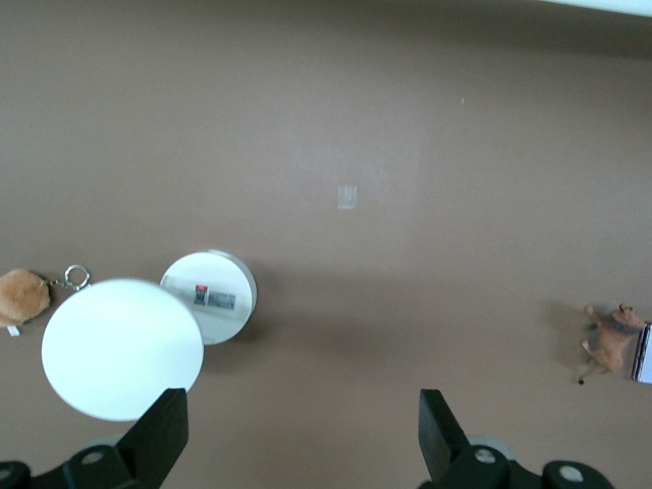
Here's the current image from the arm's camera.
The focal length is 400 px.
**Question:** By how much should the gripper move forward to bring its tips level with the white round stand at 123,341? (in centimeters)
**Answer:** 14.0 cm

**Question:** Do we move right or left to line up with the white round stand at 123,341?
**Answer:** left

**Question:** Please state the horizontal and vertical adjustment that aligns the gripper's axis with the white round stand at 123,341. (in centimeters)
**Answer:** 15.0 cm left and 2.3 cm down

